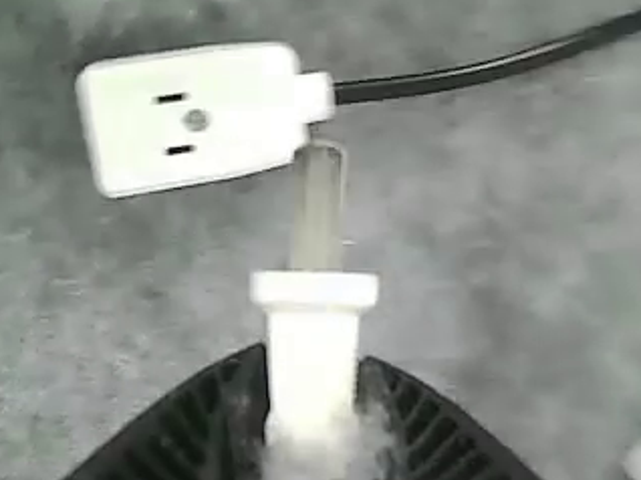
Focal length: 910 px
The camera is separated from the white plug at (172, 120) by 20.4cm.
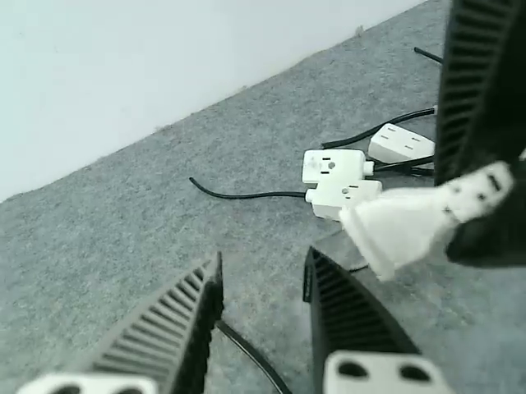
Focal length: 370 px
The camera is separated from the white plug at (395, 144) by 29.8cm.
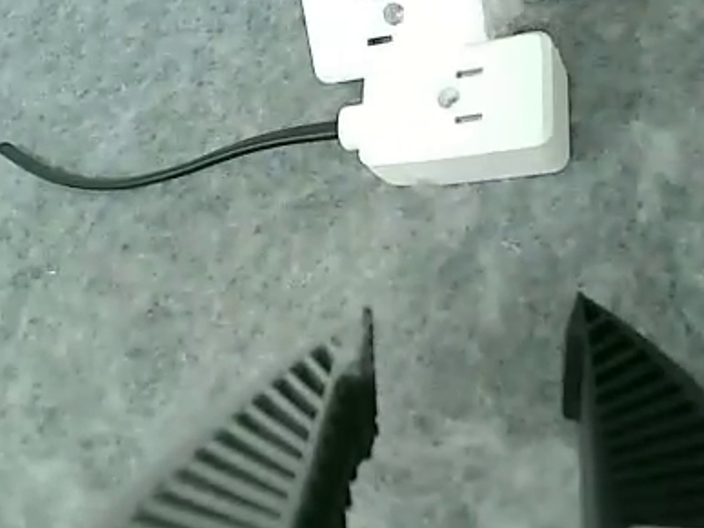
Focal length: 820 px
The camera is separated from the white plug at (475, 111) by 19.4cm.
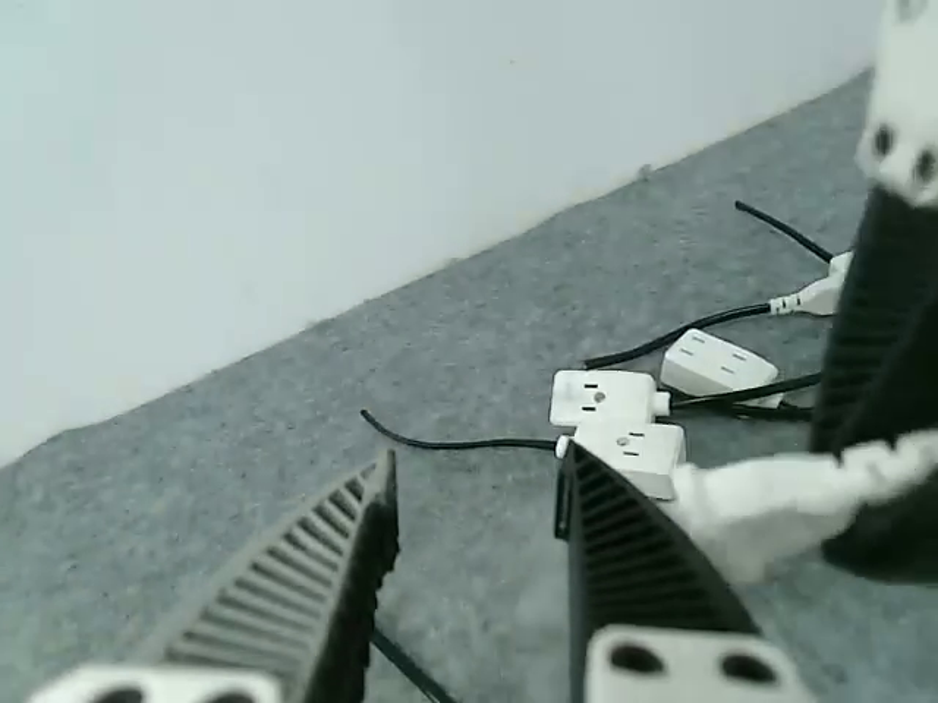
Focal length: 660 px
The camera is separated from the white plug at (701, 365) by 32.1cm.
